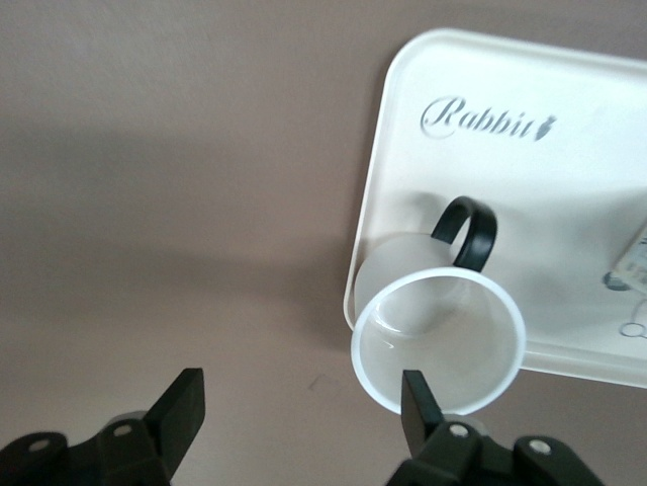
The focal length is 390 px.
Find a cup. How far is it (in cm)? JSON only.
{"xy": [435, 318], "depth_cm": 29.9}
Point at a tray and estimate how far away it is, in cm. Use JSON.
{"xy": [529, 129], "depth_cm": 26.0}
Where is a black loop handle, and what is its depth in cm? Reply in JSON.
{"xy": [477, 247], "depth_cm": 20.9}
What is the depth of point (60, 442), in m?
0.103
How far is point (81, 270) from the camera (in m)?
0.306
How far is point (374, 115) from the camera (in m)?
0.263
